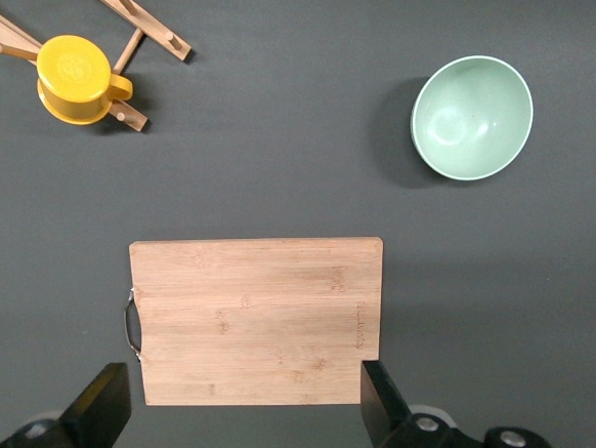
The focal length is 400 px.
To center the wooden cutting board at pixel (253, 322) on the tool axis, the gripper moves 1.5 cm left and 8.6 cm down.
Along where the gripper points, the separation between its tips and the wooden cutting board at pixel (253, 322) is 36.9 cm.
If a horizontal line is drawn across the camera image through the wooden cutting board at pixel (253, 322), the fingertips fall below it.
